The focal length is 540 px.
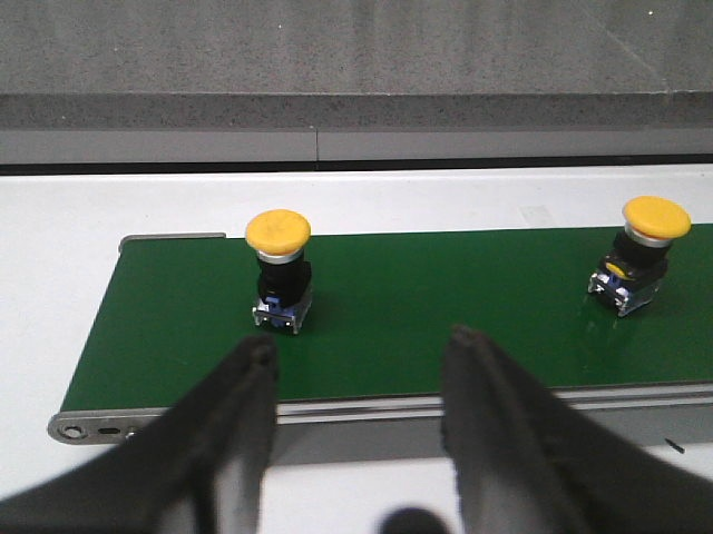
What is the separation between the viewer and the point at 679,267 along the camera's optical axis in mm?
408

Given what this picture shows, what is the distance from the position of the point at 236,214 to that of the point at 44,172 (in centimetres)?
23.0

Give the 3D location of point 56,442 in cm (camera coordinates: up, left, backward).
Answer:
(-13.3, 20.0, -36.6)

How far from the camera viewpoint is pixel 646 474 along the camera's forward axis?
0.07m

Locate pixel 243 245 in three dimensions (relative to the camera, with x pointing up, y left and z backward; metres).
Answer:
(-0.002, 0.087, -0.418)

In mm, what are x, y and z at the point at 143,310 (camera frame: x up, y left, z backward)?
(-46, 143, -367)

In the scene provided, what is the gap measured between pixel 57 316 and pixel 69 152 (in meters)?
0.23

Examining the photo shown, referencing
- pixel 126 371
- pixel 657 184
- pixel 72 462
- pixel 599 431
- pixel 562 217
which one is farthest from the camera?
pixel 657 184

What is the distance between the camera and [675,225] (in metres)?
0.34

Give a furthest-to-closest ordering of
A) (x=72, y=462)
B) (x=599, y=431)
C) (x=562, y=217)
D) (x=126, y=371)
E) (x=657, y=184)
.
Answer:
(x=657, y=184), (x=562, y=217), (x=72, y=462), (x=126, y=371), (x=599, y=431)

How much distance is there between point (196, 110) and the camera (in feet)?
1.85

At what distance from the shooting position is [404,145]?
61.6 cm

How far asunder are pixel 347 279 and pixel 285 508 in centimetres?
15.2

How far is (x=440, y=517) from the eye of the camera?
1.095 ft

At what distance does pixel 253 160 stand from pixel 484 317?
13.83 inches

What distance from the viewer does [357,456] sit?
1.187 feet

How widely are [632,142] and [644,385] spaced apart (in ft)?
1.26

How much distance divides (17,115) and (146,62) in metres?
0.14

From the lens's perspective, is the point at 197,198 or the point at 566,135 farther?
the point at 566,135

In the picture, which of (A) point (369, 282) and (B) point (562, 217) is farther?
(B) point (562, 217)

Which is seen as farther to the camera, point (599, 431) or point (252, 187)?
point (252, 187)

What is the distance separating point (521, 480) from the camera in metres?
0.08

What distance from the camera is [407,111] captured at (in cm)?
57.7
